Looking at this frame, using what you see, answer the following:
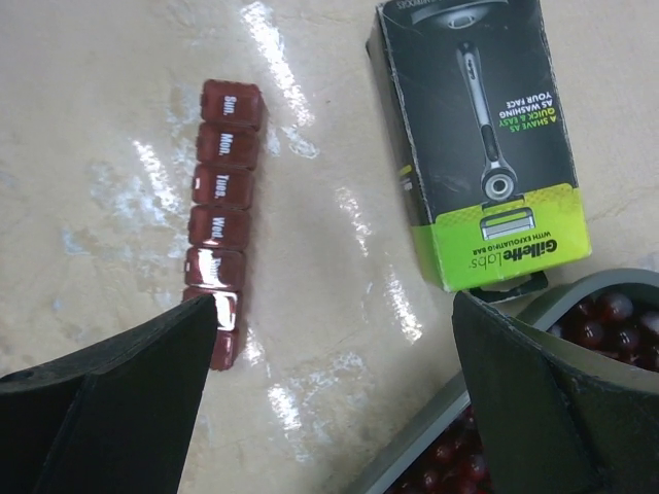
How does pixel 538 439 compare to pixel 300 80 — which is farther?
pixel 300 80

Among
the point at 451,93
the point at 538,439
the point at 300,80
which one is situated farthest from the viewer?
the point at 300,80

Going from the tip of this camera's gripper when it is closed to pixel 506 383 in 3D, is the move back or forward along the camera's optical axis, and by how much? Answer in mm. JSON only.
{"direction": "back", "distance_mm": 47}

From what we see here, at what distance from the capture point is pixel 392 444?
0.979 ft

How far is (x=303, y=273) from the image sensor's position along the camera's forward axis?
304 millimetres

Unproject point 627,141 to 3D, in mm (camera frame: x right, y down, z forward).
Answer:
(218, -84, 301)

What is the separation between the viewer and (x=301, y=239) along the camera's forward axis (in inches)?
11.89

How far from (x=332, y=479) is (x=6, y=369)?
26.3 centimetres

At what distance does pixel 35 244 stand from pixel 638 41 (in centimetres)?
47.3

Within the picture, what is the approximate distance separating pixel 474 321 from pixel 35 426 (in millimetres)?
109

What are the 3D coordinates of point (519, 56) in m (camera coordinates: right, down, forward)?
(0.111, -0.120, 0.245)

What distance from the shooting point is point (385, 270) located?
30.4 cm

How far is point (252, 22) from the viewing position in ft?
0.954

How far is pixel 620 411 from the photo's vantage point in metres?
0.061

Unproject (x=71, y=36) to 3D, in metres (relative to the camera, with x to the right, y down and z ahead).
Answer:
(-0.193, -0.157, 0.290)

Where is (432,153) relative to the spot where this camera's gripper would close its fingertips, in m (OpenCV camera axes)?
(0.059, -0.079, 0.097)

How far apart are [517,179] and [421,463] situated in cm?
20.0

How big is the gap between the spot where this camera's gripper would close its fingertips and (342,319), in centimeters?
16.0

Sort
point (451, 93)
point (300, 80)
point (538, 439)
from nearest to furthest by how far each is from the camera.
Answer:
point (538, 439), point (451, 93), point (300, 80)

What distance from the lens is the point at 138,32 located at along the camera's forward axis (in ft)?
0.951

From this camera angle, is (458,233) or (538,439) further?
(458,233)

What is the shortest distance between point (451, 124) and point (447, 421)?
182 millimetres

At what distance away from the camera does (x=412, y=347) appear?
1.012ft

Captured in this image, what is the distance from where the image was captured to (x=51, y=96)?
0.292 m

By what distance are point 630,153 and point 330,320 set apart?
259 millimetres

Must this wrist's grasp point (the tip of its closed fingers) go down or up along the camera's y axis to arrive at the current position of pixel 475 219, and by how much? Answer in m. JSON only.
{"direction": "up", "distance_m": 0.039}
